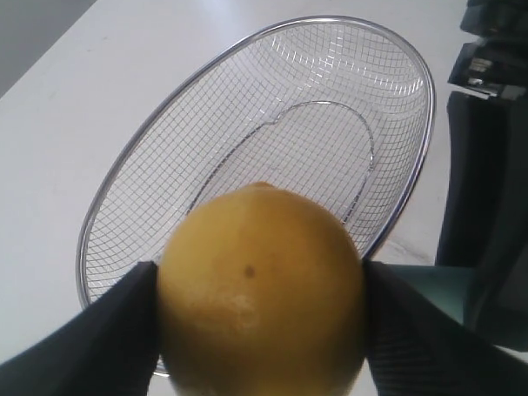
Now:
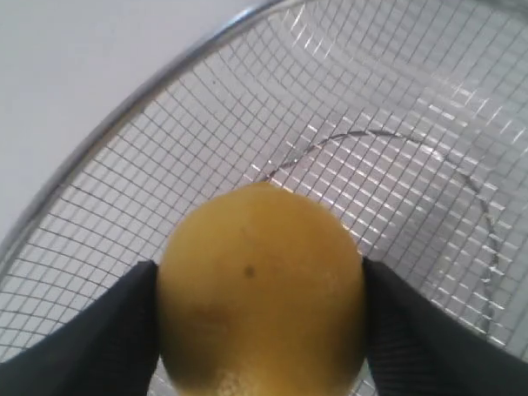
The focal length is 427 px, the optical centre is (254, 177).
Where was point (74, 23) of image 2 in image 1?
[173, 78]
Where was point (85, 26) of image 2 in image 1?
[178, 78]
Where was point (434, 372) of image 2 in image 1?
on the gripper
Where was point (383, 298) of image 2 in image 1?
on the gripper
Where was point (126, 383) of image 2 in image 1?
on the gripper
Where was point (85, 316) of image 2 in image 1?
on the gripper
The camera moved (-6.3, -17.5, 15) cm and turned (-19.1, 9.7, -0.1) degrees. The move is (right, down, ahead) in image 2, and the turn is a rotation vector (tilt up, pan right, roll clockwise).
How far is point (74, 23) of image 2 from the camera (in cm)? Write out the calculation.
Same point in image 1: (173, 78)
Lens distortion: small
Corrected for the turn = (173, 78) rotated by (19.1, -9.7, 0.1) degrees = (75, -103)
Parallax in y = -103 - 23 = -126 px
Pixels from centre = -103 - 177 = -280 px
Depth = (focal length * move down - pixels from centre * move ahead) / parallax = (427 * (-17.5) - (-280) * 15) / (-126) = (-7472.5 - (-4200)) / (-126) = -3272.5 / (-126) = 26.0 cm
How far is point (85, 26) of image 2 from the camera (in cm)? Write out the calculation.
Same point in image 1: (178, 78)
Lens distortion: small
Corrected for the turn = (178, 78) rotated by (19.1, -9.7, 0.1) degrees = (81, -102)
Parallax in y = -102 - 26 = -128 px
Pixels from centre = -102 - 177 = -279 px
Depth = (focal length * move down - pixels from centre * move ahead) / parallax = (427 * (-17.5) - (-279) * 15) / (-128) = (-7472.5 - (-4185)) / (-128) = -3287.5 / (-128) = 25.7 cm
